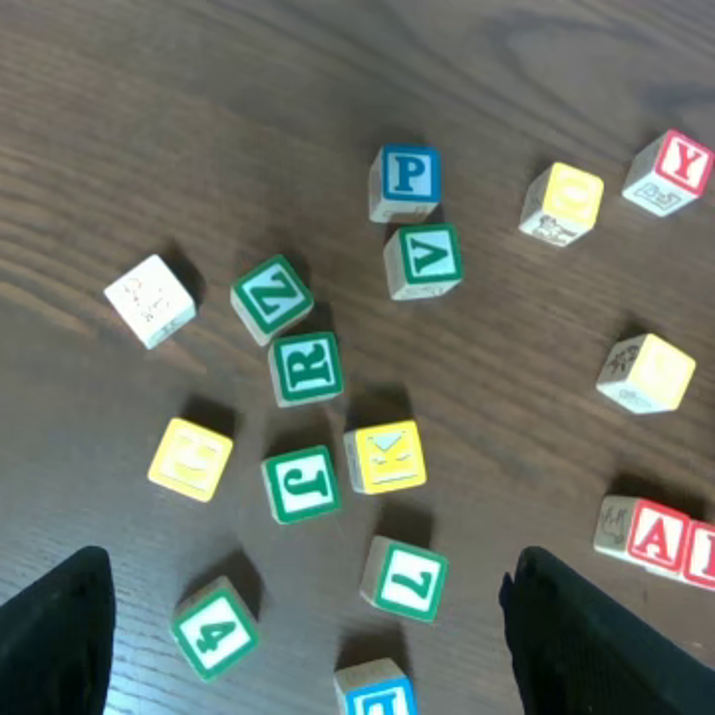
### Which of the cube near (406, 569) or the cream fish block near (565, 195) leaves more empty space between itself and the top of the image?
The cube

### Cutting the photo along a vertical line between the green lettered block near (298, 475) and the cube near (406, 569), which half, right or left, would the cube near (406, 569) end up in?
Right

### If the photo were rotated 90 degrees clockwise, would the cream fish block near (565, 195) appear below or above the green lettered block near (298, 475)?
Below

